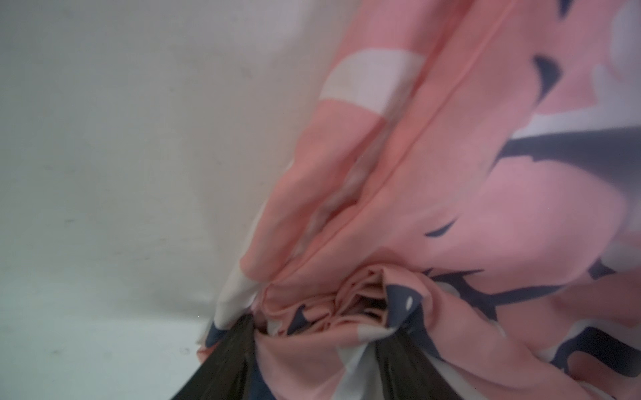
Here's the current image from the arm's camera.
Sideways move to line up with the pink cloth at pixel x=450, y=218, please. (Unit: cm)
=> I'd say 4.5 centimeters to the right.
